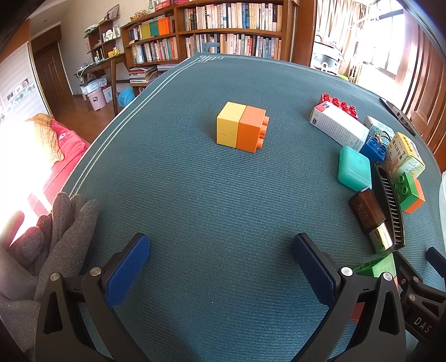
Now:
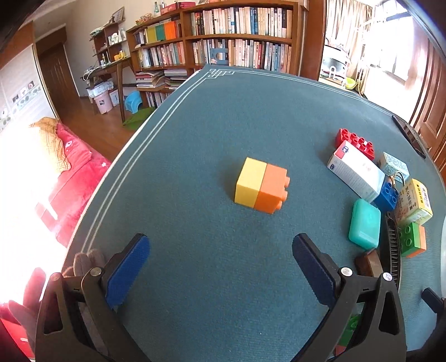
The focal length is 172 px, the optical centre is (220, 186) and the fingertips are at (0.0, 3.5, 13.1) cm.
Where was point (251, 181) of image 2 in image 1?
[231, 115]
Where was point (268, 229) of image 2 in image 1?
[250, 165]
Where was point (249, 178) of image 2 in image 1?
[228, 113]
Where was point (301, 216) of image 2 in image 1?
[285, 156]
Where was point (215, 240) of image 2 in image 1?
[196, 173]
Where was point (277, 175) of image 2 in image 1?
[256, 113]
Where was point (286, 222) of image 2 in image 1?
[270, 160]
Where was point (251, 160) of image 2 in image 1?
[232, 103]
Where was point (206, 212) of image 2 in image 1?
[188, 152]
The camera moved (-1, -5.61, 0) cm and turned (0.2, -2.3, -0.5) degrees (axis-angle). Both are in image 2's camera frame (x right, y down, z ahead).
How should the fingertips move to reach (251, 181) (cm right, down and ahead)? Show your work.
Match in image 1: (231, 115)
Lens distortion: small
Without the rotation = (231, 115) rotated by (-0.2, 2.3, 0.5) degrees = (239, 116)
Shift in y = 116 - 181 = -65 px
Pixels from centre = 116 - 186 = -70 px
Depth = (focal length · move down - pixels from centre · move ahead) / shift = (172 · (-5.61) - (-70) · 0) / (-65) = (-964.92 - 0) / (-65) = -964.92 / (-65) = 14.8 cm
Right of the camera = (x - centre x) · depth / focal length = (251 - 220) · 14.8 / 172 = 2.7 cm
Down from the camera = (y - centre y) · depth / focal length = (181 - 186) · 14.8 / 172 = -0.4 cm
Offset = (right, down, depth) - fingertips = (2.7, -0.4, 14.8) - (0.0, 3.5, 13.1) = (2.7, -3.9, 1.7) cm
Between the fingers? no
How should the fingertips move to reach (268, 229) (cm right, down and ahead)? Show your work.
Match in image 1: (250, 165)
Lens distortion: small
Without the rotation = (250, 165) rotated by (-0.2, 2.3, 0.5) degrees = (257, 166)
Shift in y = 166 - 229 = -63 px
Pixels from centre = 166 - 186 = -20 px
Depth = (focal length · move down - pixels from centre · move ahead) / shift = (172 · (-5.61) - (-20) · 0) / (-63) = (-964.92 - 0) / (-63) = -964.92 / (-63) = 15.3 cm
Right of the camera ≈ 4.5 cm
Down from the camera ≈ 4.0 cm
Offset = (right, down, depth) - fingertips = (4.5, 4.0, 15.3) - (0.0, 3.5, 13.1) = (4.5, 0.5, 2.2) cm
Between the fingers? no
